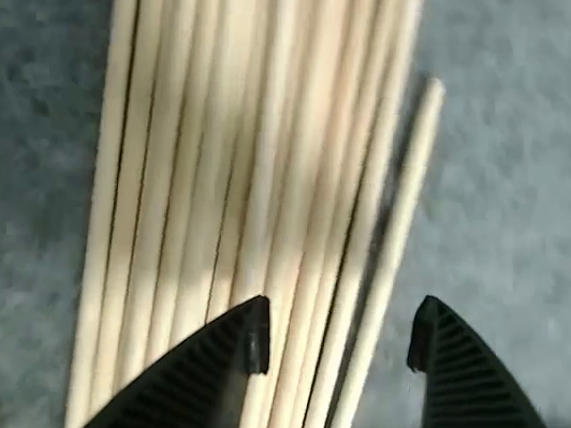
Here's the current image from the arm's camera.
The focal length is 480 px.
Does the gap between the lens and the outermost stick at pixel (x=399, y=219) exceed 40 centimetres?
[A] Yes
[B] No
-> [B] No
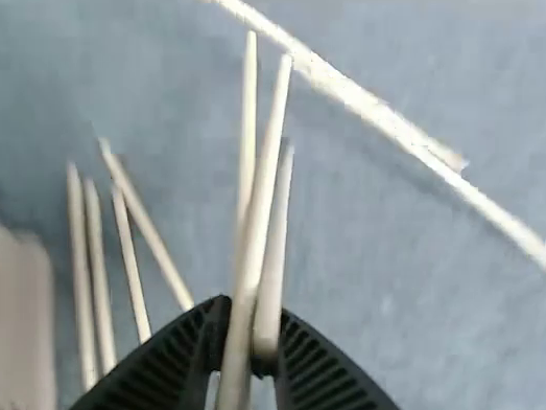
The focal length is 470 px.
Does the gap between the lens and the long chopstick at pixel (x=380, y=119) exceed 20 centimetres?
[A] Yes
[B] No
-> [A] Yes
